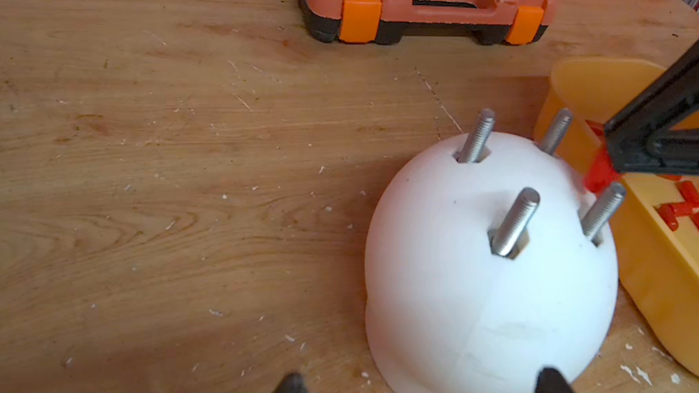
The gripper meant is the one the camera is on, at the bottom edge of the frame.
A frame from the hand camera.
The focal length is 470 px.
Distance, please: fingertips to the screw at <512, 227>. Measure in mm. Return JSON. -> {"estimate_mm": 80}
